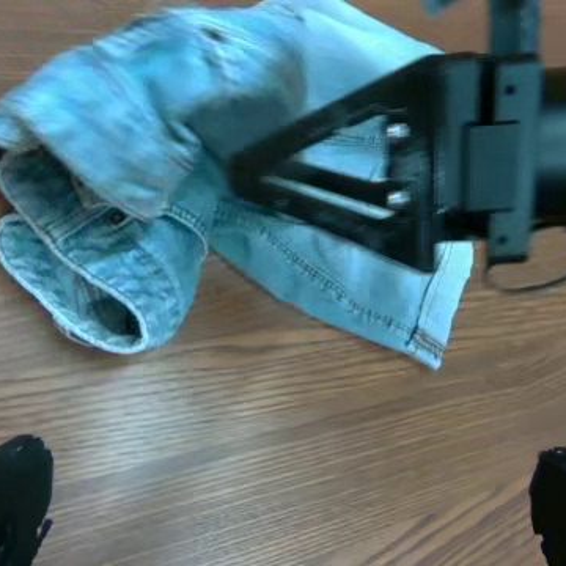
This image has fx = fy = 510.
Question: Vertically, in the tool's frame, how far is it from the tool tip's line to the cloth @ <102, 143>, in millimetres?
Answer: Offset is 24 millimeters up.

Question: Relative to where the hand is now, is the cloth @ <102, 143> left or right?
Answer: Left, as far as I can tell.

Question: In the direction the gripper is pointing, how far off is the cloth @ <102, 143>, in millimetres?
Answer: Approx. 184 millimeters.

